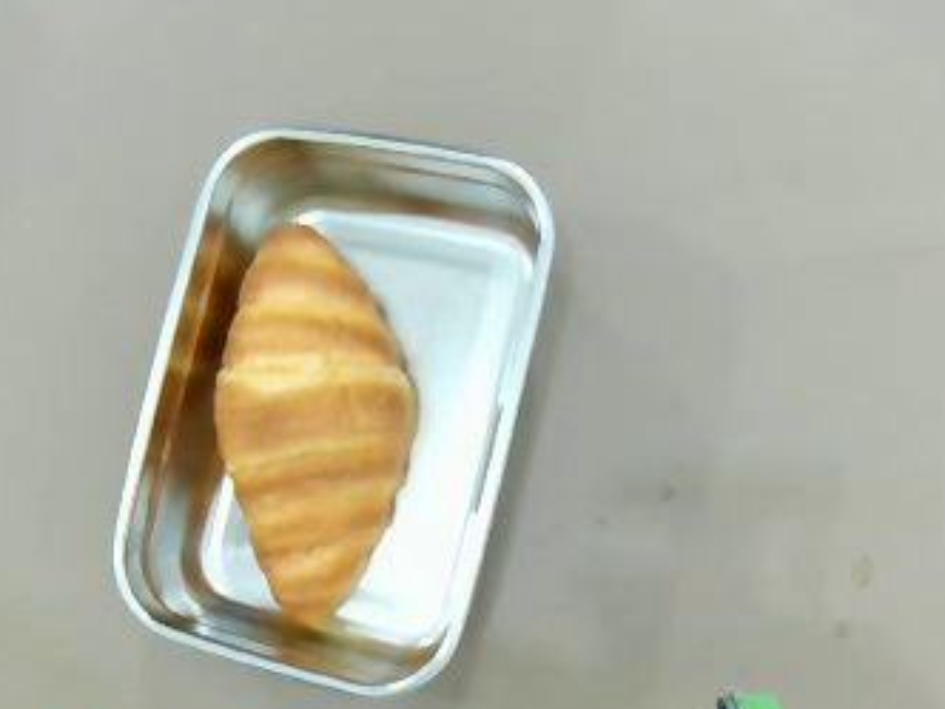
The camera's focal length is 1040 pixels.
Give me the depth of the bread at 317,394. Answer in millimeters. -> 350
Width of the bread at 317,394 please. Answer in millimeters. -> 71
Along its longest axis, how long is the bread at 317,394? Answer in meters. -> 0.121
